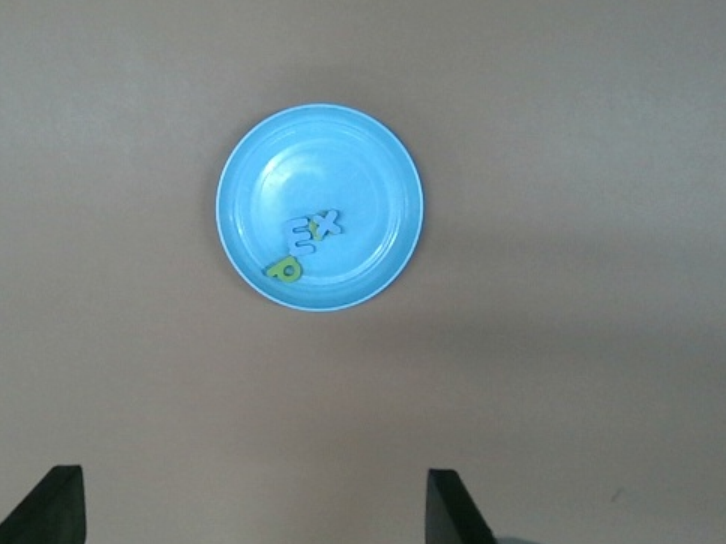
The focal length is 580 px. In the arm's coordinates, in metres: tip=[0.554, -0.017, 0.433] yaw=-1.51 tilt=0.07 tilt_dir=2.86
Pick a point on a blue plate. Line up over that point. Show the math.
Blue plate: pixel (318, 194)
Spot straight below the gripper: (290, 279)
Offset right in the image ≈ 0.028 m
Offset up in the image ≈ 0.085 m
Image right, in the arm's axes = (cos(yaw), sin(yaw)) = (cos(-1.51), sin(-1.51)) = (0.061, -0.998)
Image up, in the arm's axes = (-sin(yaw), cos(yaw)) = (0.998, 0.061)
Move = offset right × image right + offset up × image up = 0.028 × (0.061, -0.998) + 0.085 × (0.998, 0.061) = (0.087, -0.023) m
Target = tip + move = (0.554, -0.017) + (0.087, -0.023) = (0.641, -0.040) m
Distance to move = √(0.087² + (-0.023)²) = 0.090 m
Lined up before the move (within 0.02 m)? 0.090 ≥ 0.02, so no
